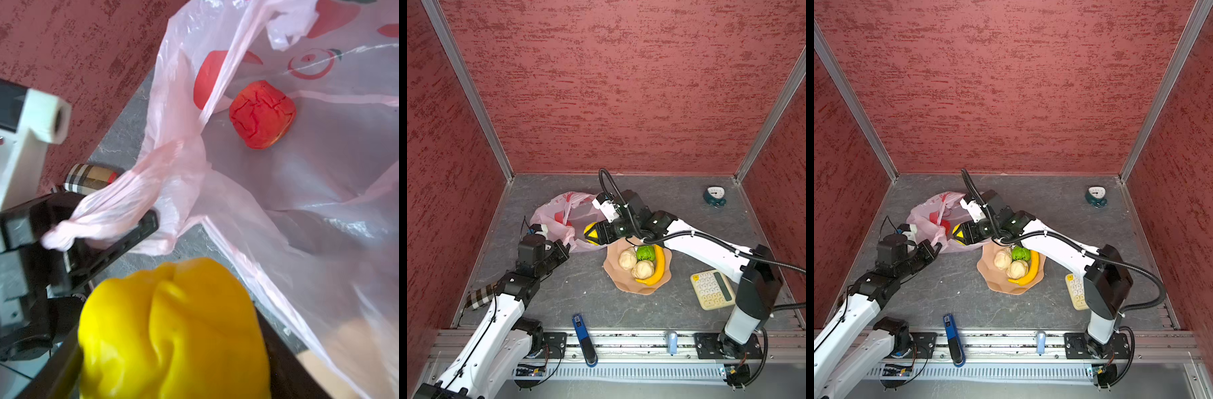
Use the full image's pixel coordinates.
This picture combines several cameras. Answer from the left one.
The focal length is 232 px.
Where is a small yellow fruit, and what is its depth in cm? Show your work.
Pixel: (174, 329)
Edges: (79, 328), (260, 328)
Apparent span = 260 − 79 = 181 px
Physical span ≈ 6.0 cm
Depth = focal length × physical span / apparent span = 232 × 6.0 / 181 = 7.7 cm
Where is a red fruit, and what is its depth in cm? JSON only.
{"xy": [262, 114], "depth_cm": 26.2}
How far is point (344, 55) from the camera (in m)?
0.283
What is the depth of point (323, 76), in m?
0.291
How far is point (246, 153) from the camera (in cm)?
32.3
